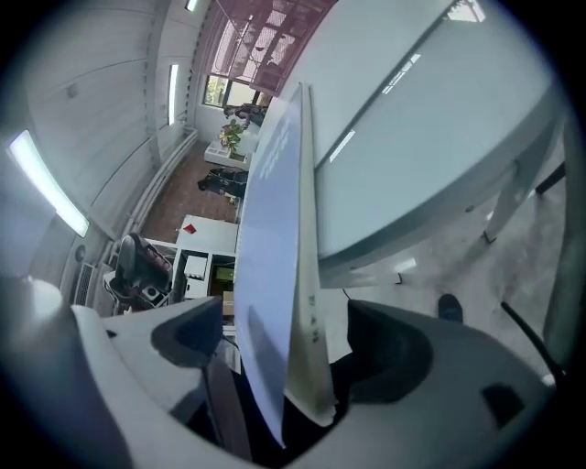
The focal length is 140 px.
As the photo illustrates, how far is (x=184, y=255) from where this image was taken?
174.8 centimetres

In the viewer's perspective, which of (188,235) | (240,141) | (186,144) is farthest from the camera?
(186,144)

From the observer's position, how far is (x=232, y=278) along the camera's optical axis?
6.411 feet

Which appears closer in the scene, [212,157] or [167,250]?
[167,250]

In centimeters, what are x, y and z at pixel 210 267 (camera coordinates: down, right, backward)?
(43.1, -98.8, -166.6)

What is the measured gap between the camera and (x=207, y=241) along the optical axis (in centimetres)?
185.4

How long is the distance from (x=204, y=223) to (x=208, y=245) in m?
0.356

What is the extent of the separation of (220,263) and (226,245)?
0.476m

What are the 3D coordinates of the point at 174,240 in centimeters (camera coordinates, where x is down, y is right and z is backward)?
(9.7, -204.1, -215.0)

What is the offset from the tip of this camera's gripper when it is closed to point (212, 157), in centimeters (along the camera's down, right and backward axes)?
(-217.8, -195.9, -311.1)

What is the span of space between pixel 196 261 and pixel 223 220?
4.504ft

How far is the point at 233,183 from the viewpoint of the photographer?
7.154ft

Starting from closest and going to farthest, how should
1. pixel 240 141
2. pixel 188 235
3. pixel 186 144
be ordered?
1. pixel 240 141
2. pixel 188 235
3. pixel 186 144

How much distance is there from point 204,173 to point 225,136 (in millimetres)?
3520

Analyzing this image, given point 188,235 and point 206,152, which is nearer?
point 188,235

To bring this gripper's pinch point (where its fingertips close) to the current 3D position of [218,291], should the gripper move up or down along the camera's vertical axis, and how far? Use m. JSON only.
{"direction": "down", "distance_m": 0.860}

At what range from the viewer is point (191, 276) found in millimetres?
1552

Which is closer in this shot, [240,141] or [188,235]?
[240,141]

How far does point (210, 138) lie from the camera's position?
3.587 meters

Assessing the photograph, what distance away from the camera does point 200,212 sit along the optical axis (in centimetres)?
265.4

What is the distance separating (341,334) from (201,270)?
66.54 inches

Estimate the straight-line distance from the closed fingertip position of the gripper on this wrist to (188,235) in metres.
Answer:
2.151

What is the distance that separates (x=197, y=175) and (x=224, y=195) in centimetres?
95.0

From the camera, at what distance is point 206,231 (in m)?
1.911

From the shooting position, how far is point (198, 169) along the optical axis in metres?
3.077

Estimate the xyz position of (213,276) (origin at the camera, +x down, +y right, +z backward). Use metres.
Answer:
(0.665, -1.159, -2.052)
